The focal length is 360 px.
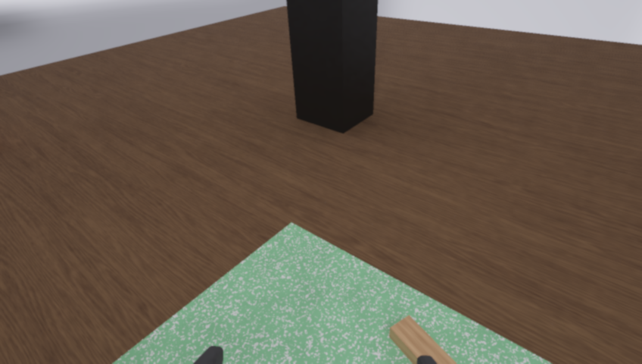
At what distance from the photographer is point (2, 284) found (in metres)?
1.331

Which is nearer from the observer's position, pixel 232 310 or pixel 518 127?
pixel 232 310

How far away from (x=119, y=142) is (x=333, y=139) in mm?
1294

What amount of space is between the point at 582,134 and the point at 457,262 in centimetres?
133.4

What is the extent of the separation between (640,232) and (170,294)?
1.770m

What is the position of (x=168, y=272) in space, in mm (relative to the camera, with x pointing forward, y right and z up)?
(1345, -562, -333)

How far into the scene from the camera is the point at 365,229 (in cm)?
148.9

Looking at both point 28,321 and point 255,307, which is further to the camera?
point 28,321

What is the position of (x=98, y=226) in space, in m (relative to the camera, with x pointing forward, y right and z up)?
(1.577, -0.963, -0.191)

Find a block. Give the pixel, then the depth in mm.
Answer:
[417, 342], 353 mm

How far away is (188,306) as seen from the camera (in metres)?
0.418

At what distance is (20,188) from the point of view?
6.049 feet

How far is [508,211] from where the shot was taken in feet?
5.052

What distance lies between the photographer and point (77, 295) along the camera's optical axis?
4.189 ft

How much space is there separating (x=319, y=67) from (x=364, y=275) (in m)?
1.771

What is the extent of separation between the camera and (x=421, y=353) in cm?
34.4

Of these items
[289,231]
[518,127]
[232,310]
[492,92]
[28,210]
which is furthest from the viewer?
[492,92]

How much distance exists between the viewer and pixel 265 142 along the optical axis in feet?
6.998
